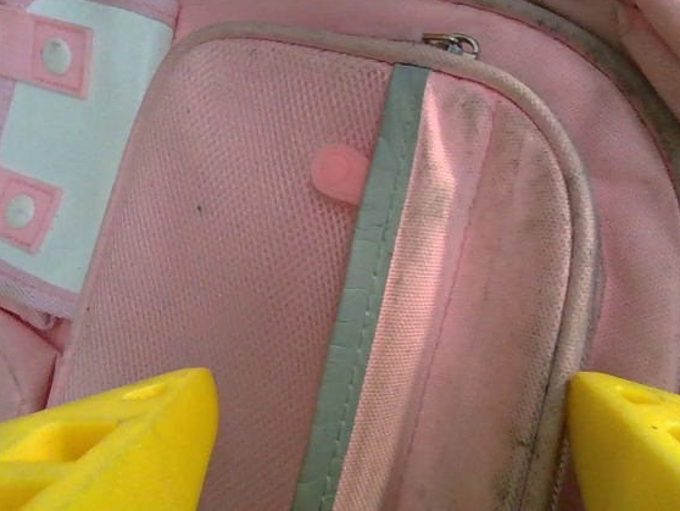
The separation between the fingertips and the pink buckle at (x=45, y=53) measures 18.4 cm.
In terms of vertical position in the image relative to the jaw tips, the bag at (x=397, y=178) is further up.
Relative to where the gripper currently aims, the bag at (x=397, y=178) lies 0.2 cm right and 3.2 cm up.
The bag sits 11.0 cm from the camera.
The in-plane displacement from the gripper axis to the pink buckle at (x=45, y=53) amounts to 13.0 cm left and 4.9 cm up.
